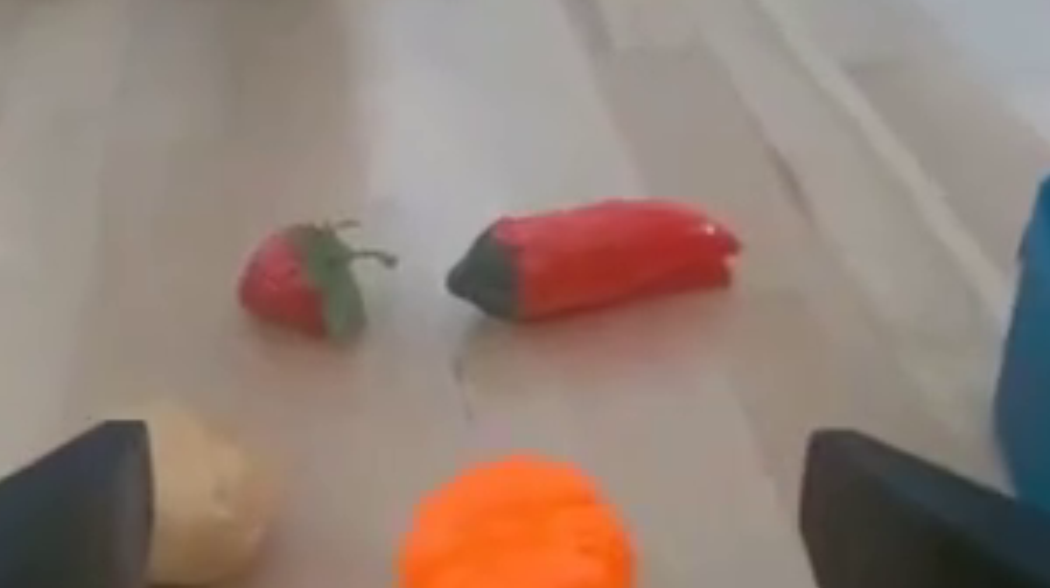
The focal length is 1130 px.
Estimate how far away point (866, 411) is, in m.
0.307
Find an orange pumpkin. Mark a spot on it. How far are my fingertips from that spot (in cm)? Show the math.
Where the fingertips would meet: pixel (475, 506), depth ≈ 10.9 cm
Orange pumpkin: pixel (516, 547), depth ≈ 23.8 cm
Ahead = object depth - fingertip depth = 23.8 - 10.9 = 12.9 cm
Right of the fingertips ≈ 2.1 cm
Down from the fingertips ≈ 3.1 cm
Distance = sqrt(ahead^2 + right^2 + down^2) = sqrt(12.9^2 + 2.1^2 + 3.1^2) = 13.4 cm
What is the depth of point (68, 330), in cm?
35.6
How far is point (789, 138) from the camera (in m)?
0.404
